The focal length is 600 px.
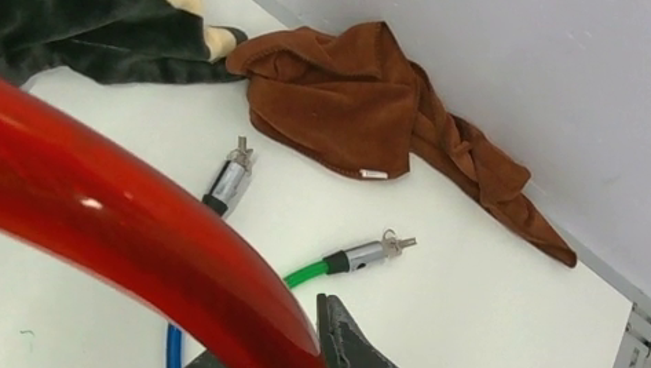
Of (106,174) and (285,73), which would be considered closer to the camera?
(106,174)

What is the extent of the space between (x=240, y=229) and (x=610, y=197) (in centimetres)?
39.3

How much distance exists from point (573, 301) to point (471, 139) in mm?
212

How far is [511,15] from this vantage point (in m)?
0.550

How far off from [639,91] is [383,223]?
0.254 m

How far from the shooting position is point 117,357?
45.3 cm

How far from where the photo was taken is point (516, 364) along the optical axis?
59.6 centimetres

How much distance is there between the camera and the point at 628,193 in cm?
62.6

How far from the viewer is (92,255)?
0.218ft

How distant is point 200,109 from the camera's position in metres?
0.565

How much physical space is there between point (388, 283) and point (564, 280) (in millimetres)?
221

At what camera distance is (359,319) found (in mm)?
547

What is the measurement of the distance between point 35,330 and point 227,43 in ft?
0.994

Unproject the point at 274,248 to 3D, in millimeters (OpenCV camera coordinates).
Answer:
(-47, 60, 541)

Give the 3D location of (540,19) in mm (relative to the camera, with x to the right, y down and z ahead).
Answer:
(186, -141, 539)

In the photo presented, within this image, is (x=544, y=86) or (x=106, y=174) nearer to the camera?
(x=106, y=174)

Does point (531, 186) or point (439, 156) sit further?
point (531, 186)

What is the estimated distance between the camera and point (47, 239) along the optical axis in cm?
6.4

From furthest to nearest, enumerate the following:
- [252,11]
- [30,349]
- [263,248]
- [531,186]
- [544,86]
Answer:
1. [531,186]
2. [252,11]
3. [544,86]
4. [263,248]
5. [30,349]

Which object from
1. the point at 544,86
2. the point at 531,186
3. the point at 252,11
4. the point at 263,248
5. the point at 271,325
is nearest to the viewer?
the point at 271,325

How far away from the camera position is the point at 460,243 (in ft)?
2.047

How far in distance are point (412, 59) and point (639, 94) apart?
21.6cm

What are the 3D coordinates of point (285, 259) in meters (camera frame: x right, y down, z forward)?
(-0.037, 0.070, 0.541)
